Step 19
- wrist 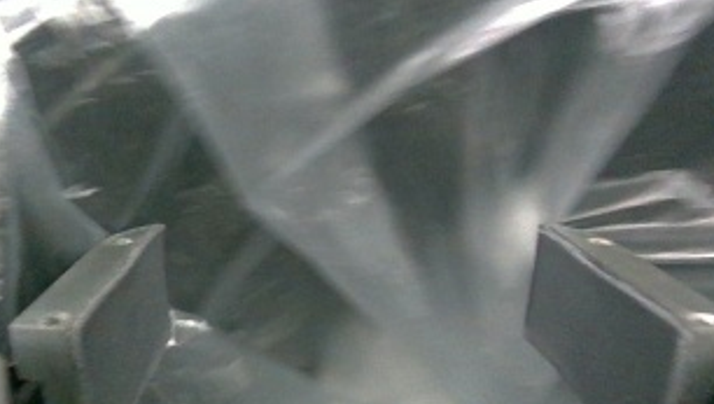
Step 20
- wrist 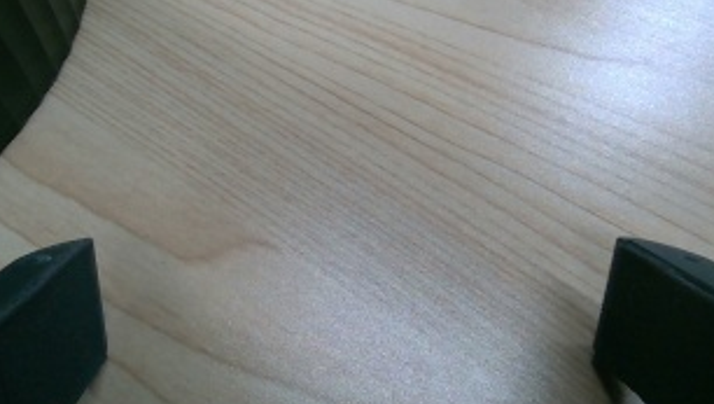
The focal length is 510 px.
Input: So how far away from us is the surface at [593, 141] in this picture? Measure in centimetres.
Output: 12.3
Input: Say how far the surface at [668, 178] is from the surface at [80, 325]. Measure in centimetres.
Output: 12.2
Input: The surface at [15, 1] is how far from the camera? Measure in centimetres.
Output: 10.2
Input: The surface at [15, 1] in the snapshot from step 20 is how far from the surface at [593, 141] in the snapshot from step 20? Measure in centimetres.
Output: 13.1
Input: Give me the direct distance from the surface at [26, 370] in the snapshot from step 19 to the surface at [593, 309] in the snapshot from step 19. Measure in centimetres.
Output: 8.3
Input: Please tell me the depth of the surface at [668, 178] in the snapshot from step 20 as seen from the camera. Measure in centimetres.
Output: 11.9
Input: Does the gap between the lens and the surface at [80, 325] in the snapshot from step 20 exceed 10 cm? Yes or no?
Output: No.
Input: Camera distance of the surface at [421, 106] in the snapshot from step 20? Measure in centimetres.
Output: 12.5
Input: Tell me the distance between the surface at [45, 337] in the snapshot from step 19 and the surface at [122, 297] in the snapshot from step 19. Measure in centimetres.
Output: 1.6
